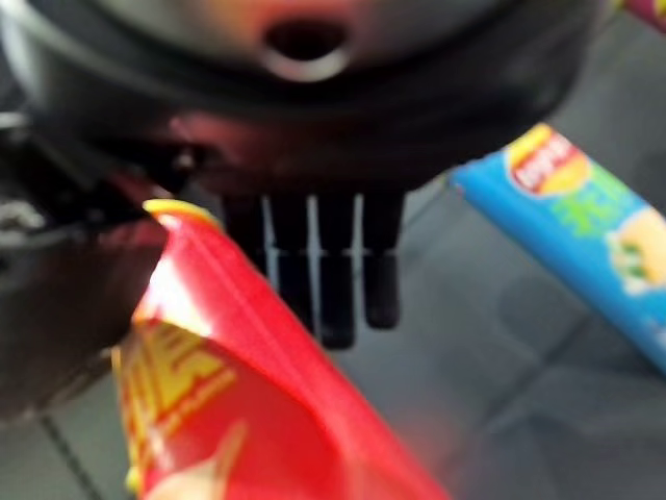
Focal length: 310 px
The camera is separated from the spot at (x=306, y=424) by 6 cm.
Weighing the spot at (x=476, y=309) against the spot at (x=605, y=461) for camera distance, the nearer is the spot at (x=605, y=461).
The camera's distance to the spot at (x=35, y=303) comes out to 5 cm.
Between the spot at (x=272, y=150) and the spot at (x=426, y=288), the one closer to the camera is the spot at (x=272, y=150).
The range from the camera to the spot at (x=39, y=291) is 4 cm.
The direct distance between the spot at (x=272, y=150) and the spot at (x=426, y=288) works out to 30 cm.
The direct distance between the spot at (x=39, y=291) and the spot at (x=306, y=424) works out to 5 cm.
